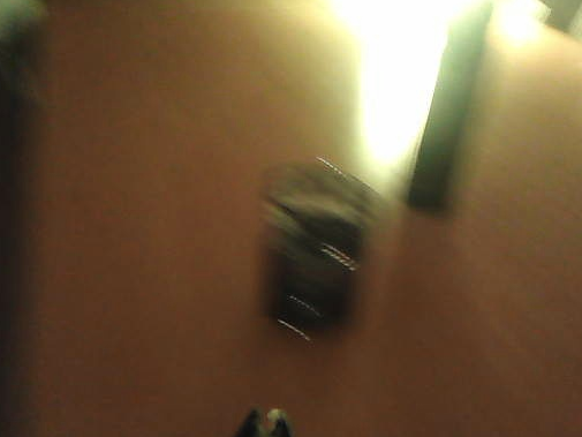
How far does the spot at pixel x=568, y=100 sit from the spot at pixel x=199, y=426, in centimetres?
92.2 centimetres
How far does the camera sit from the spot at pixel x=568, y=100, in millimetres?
955 millimetres
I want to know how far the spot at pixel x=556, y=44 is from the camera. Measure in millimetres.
1376 millimetres
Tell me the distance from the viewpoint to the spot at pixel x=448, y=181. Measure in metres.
0.551 metres
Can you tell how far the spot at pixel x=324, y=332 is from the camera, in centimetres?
38.8 centimetres
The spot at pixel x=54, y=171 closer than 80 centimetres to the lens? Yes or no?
Yes
